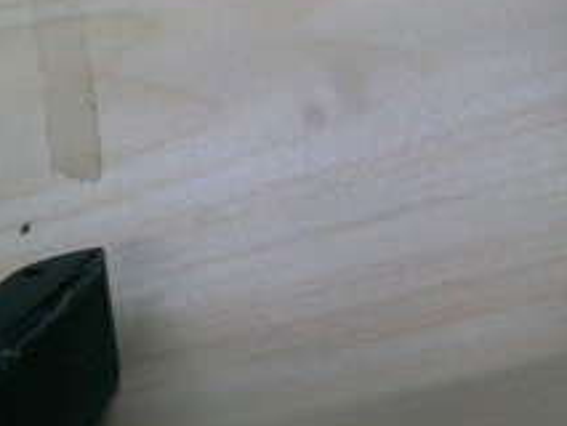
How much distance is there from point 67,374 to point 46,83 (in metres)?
0.064

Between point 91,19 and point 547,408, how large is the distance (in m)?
0.112

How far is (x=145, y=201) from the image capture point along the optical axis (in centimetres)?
10.7

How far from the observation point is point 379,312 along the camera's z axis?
0.317 feet

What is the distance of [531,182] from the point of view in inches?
3.99

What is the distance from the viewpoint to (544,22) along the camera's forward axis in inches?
4.37

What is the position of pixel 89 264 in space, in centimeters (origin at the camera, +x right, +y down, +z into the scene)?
(-2.7, 0.7, 8.3)

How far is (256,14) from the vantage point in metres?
0.117

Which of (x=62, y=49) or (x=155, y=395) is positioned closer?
(x=155, y=395)

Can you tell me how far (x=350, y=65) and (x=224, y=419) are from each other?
69 mm

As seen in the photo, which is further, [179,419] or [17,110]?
[17,110]

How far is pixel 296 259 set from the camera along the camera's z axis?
101 millimetres

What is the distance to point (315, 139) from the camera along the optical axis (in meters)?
0.108

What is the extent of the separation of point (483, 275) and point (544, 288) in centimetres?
1.1

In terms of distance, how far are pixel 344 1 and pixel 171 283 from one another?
0.065 meters

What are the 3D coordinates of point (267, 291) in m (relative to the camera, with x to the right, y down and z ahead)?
(-0.002, 0.014, 0.100)

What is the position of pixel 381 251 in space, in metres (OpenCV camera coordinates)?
(0.018, 0.007, 0.100)

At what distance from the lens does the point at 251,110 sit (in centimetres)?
11.1

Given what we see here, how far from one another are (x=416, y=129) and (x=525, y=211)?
2.5 cm

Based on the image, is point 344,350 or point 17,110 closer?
point 344,350

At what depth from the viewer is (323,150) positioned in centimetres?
10.7
